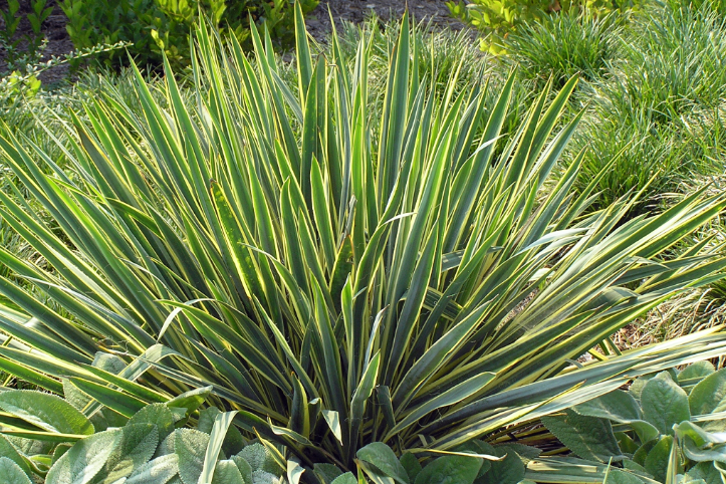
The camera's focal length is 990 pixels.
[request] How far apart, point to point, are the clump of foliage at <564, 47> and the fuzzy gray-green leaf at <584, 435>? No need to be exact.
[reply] about 1.3 metres
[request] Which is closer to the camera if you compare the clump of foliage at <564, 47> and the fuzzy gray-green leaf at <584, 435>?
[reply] the fuzzy gray-green leaf
